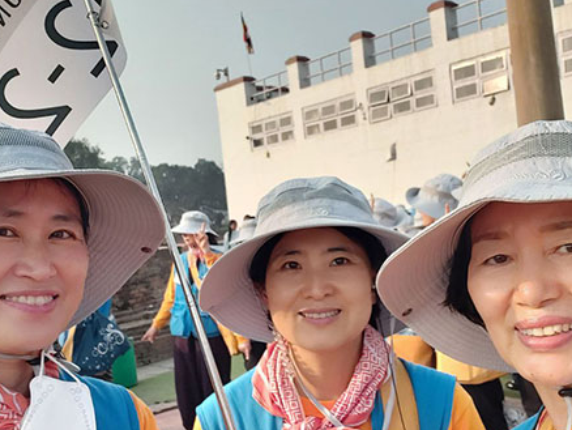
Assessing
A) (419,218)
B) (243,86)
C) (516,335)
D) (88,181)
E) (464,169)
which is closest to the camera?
(516,335)

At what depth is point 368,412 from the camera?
1899 millimetres

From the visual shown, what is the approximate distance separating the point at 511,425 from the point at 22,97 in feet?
11.9

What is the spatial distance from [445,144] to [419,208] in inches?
553

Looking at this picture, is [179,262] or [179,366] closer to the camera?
[179,262]

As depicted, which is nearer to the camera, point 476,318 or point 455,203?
point 476,318

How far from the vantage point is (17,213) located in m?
1.37

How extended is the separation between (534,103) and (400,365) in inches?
155

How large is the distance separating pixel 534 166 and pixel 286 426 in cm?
103

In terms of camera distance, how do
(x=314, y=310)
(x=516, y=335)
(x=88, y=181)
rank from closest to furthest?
1. (x=516, y=335)
2. (x=88, y=181)
3. (x=314, y=310)

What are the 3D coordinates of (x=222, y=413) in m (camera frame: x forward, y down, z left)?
(1.64, 0.48, 0.15)

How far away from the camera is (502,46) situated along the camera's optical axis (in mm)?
17452

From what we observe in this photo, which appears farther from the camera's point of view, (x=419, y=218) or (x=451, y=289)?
(x=419, y=218)

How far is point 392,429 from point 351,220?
600mm

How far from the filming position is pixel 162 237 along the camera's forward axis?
180 centimetres

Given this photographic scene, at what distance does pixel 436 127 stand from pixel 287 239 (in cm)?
1790

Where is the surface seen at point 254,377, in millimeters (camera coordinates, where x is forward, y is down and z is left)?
(2019, 485, 96)

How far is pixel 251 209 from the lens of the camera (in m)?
24.8

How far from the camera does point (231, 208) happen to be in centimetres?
2569

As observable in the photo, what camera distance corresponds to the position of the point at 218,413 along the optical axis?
190cm

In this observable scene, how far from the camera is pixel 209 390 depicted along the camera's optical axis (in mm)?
5565

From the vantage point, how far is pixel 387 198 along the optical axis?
2088cm

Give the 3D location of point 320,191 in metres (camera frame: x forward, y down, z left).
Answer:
(2.00, -0.07, -0.10)
